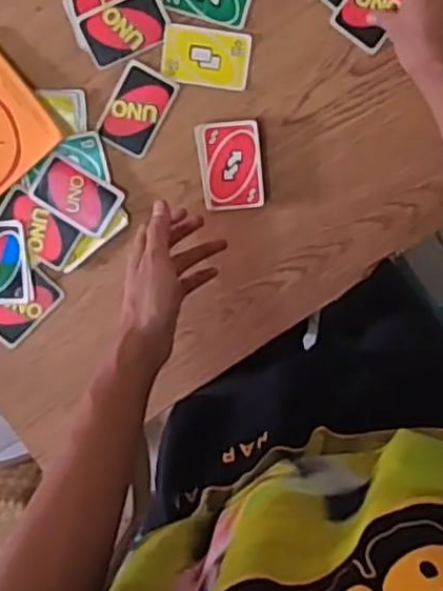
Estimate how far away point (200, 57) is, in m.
0.689
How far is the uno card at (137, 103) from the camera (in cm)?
70.0
